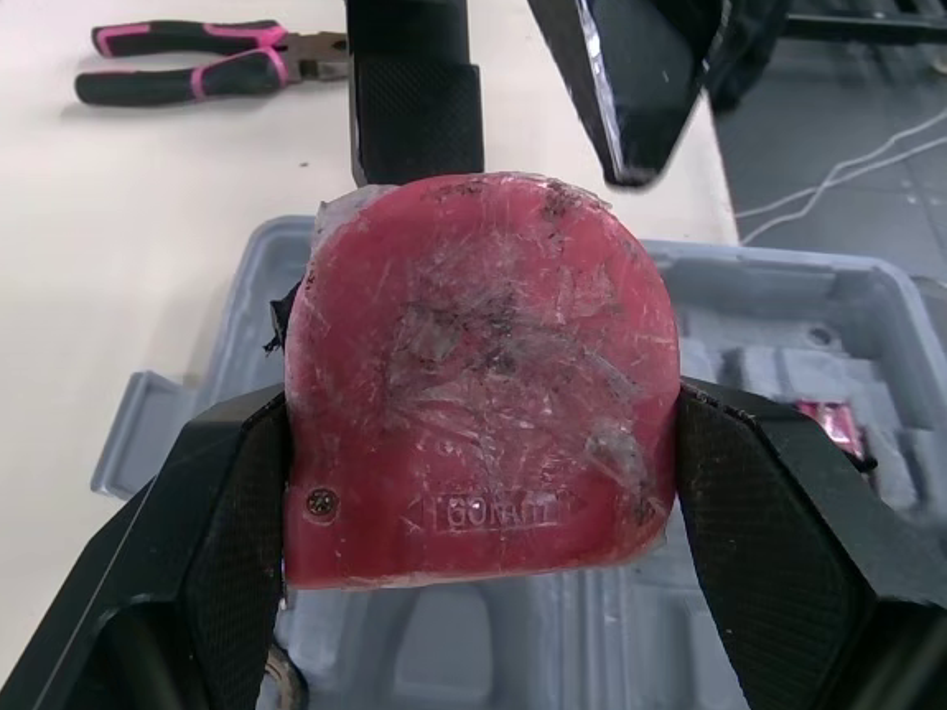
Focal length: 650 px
Edge to edge, the red tape measure seen at (478, 404) spans 0.058 meters.
The red tape measure seen at (478, 404) has a depth from the camera of 0.092 meters.
